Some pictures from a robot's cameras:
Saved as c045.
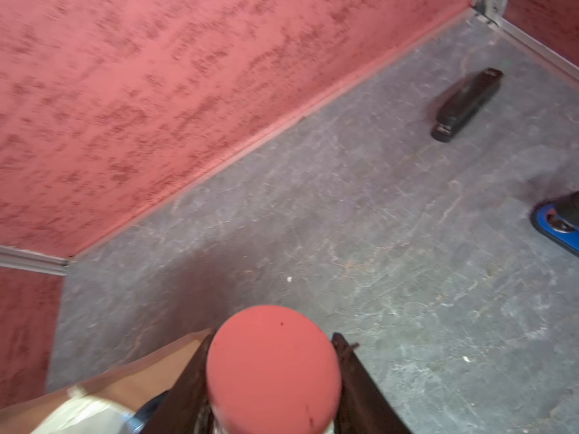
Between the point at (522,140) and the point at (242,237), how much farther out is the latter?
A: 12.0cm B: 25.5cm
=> A
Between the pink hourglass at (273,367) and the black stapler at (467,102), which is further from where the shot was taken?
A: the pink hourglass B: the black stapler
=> B
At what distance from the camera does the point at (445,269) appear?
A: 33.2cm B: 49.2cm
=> A
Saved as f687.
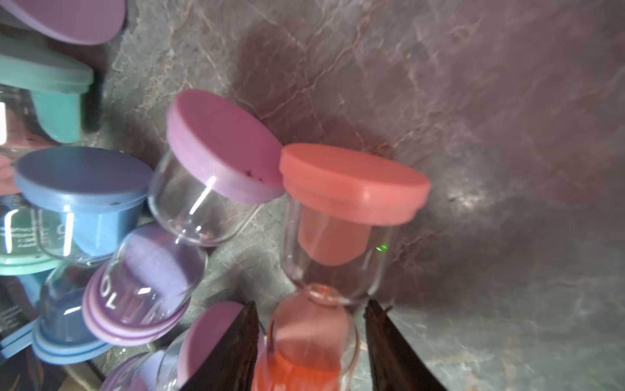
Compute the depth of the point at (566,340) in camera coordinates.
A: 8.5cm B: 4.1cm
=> A
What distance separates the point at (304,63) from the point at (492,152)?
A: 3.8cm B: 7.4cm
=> B
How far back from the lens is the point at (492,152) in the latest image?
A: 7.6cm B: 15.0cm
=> A
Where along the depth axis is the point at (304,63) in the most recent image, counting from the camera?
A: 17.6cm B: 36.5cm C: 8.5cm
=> C
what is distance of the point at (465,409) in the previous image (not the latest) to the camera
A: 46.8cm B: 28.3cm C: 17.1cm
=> B
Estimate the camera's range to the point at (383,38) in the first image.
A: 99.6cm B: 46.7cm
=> B
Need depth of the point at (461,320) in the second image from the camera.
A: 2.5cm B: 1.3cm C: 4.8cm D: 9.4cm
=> D
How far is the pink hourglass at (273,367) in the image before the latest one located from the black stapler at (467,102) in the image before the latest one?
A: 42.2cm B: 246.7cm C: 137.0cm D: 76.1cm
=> A
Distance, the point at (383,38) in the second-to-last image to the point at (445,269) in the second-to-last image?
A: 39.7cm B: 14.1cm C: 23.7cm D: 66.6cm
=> A
